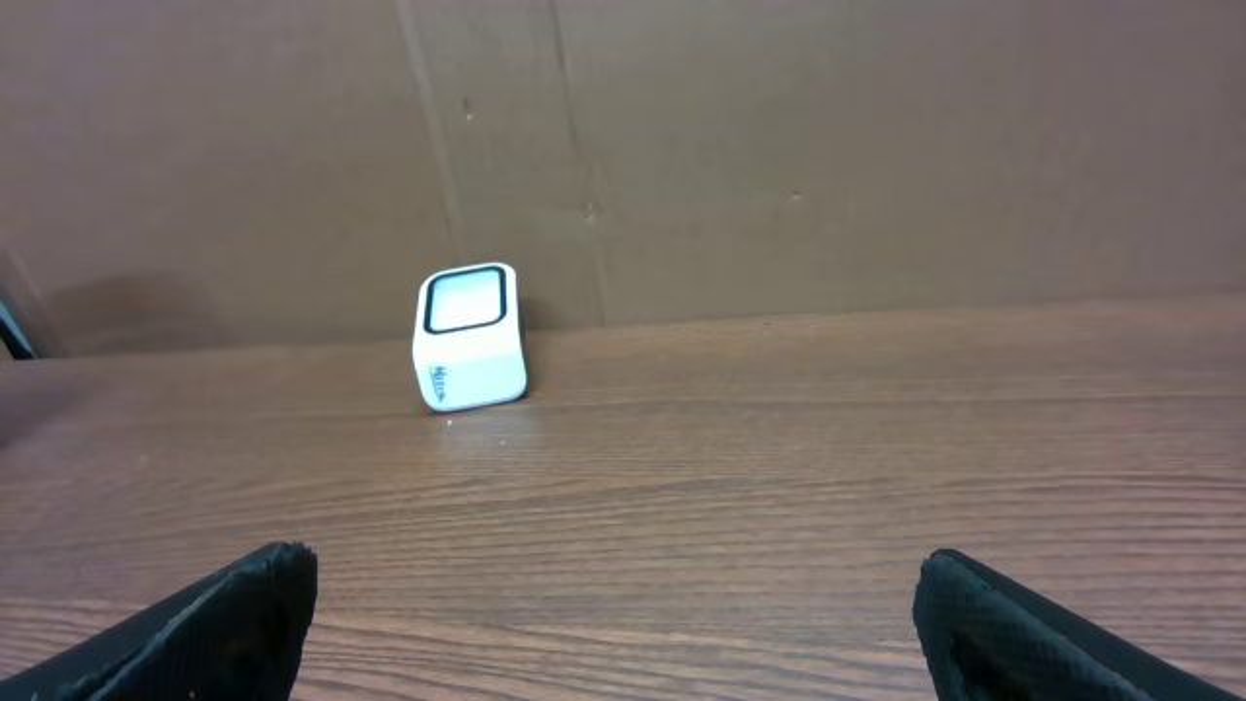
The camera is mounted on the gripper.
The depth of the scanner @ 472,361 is 534 millimeters.
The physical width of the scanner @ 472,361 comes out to 93 millimeters.
